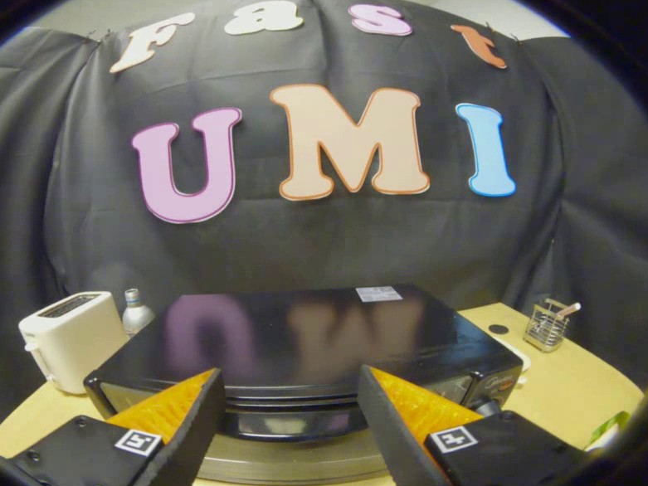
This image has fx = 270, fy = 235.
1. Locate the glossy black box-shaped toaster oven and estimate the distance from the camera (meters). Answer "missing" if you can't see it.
(300,341), 0.199 m
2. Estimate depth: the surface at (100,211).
Approximately 0.536 m
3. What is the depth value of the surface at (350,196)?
Approximately 0.596 m
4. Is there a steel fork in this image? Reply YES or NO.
NO
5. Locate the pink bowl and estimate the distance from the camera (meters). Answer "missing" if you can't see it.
missing
